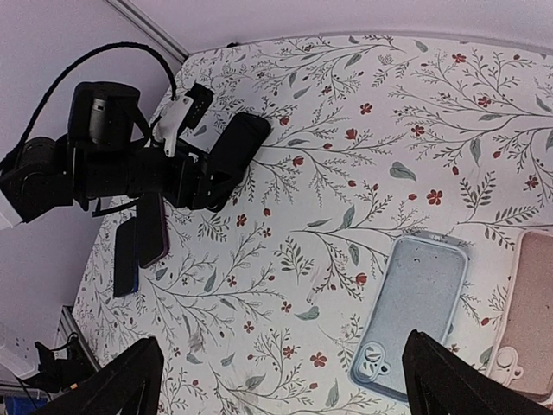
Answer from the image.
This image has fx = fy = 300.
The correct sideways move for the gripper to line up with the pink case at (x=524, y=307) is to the right.
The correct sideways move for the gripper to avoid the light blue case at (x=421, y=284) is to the left.
